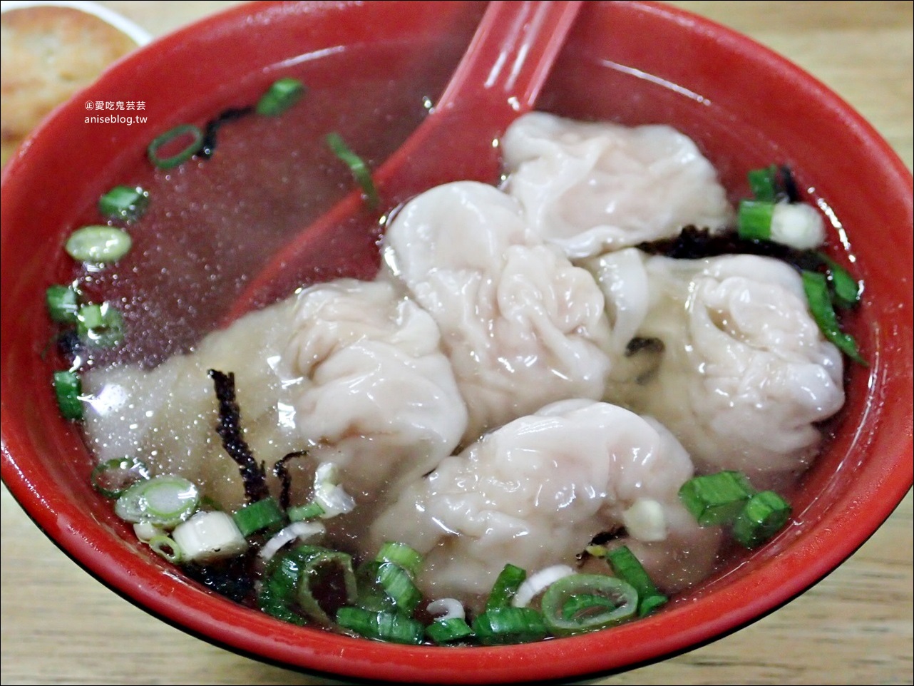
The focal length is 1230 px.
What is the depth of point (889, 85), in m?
0.268
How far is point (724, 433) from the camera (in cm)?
20.2
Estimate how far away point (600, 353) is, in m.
0.208
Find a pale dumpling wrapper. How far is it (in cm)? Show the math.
Position in the image: (294, 394)
Opposite edges: (86, 421), (450, 378)
Size in pixels = √((450 - 86)² + (421 - 378)²) = 367 px
Actual size ≈ 6.0 cm
Depth = focal length × actual size / size in pixels = 1230 × 6.0 / 367 = 20.1 cm
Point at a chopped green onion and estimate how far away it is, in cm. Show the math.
Position in the image: (585, 610)
Opposite edges: (543, 610), (637, 596)
Size in pixels = √((637 - 543)² + (610 - 596)²) = 95 px
Actual size ≈ 1.4 cm
Depth = focal length × actual size / size in pixels = 1230 × 1.4 / 95 = 18.1 cm
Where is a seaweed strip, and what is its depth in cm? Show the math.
Position in the image: (729, 244)
Opposite edges: (638, 244), (820, 257)
Size in pixels = √((820 - 638)² + (257 - 244)²) = 182 px
Actual size ≈ 3.3 cm
Depth = focal length × actual size / size in pixels = 1230 × 3.3 / 182 = 22.3 cm
